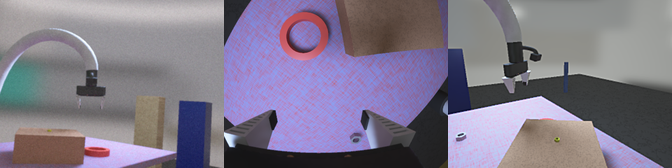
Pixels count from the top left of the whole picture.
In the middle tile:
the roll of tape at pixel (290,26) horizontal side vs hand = left
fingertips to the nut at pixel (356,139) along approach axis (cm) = 17
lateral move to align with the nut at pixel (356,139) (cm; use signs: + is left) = -12
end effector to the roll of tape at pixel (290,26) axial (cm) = 17
